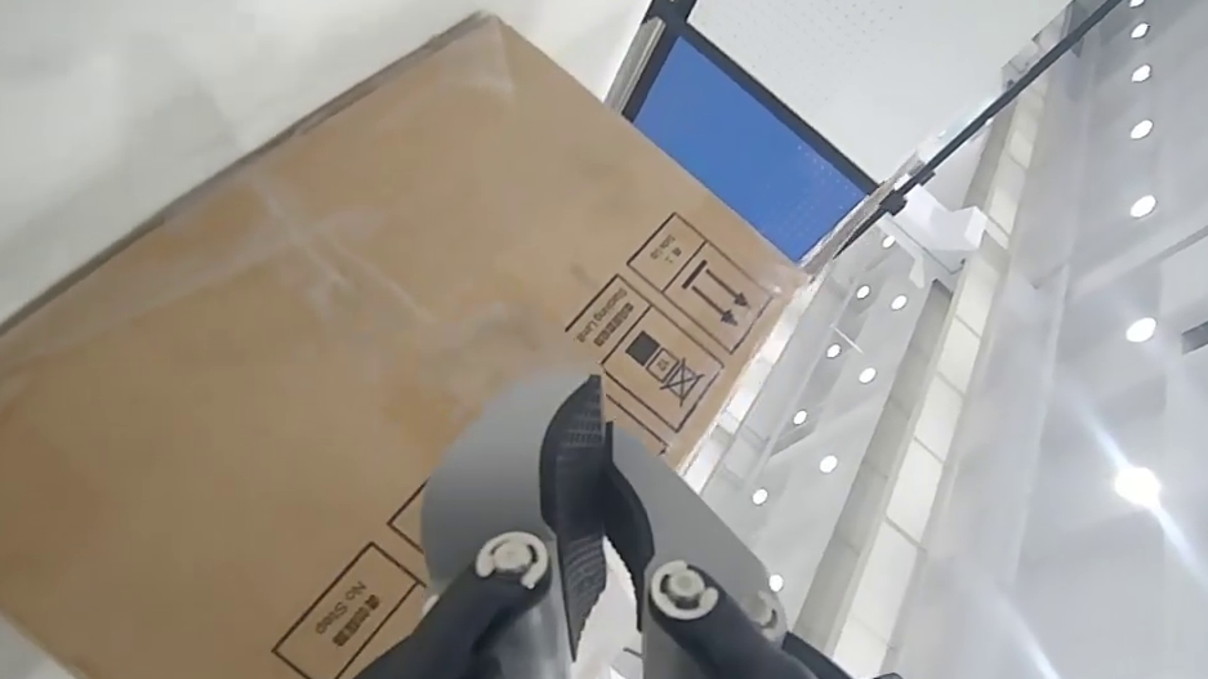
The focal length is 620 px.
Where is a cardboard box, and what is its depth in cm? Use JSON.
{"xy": [181, 465], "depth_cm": 14.4}
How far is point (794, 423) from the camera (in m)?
7.722
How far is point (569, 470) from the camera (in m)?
0.113
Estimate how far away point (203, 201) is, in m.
0.167
